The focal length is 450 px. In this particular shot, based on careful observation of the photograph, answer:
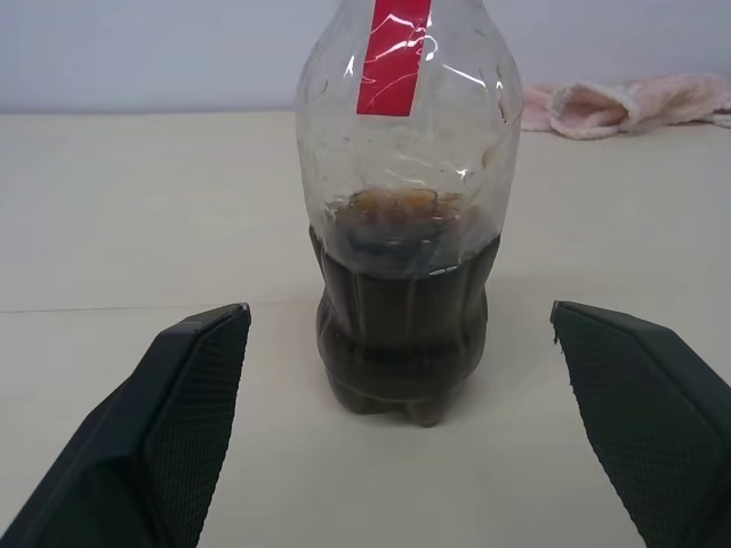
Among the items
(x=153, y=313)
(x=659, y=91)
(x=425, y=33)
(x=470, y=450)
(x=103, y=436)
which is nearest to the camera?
(x=103, y=436)

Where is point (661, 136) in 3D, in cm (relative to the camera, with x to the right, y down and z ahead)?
(29.0, -13.7, 42.8)

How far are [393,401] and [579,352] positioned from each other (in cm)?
7.9

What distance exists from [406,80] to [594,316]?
0.067 meters

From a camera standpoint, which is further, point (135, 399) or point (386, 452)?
point (386, 452)

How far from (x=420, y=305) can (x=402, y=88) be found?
6.3 cm

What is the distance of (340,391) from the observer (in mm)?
167

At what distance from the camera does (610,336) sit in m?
0.079

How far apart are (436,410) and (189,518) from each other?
0.359 ft

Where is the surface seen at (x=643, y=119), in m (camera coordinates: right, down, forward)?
(0.272, -0.154, 0.427)

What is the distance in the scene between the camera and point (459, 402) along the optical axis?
0.173m

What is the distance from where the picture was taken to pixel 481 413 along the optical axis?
0.550 feet

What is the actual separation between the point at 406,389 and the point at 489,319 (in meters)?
0.066

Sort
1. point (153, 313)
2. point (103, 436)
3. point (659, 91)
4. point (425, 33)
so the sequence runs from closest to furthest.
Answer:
point (103, 436)
point (425, 33)
point (153, 313)
point (659, 91)

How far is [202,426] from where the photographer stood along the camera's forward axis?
0.235 feet

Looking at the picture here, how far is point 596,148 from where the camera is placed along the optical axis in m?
0.405

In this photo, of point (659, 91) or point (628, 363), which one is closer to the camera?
point (628, 363)

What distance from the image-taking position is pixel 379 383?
153 millimetres

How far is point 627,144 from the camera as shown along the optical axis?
411 mm

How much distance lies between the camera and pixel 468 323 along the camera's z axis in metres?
0.155

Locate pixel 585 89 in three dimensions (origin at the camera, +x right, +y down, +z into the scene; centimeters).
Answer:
(21.0, -17.8, 41.7)
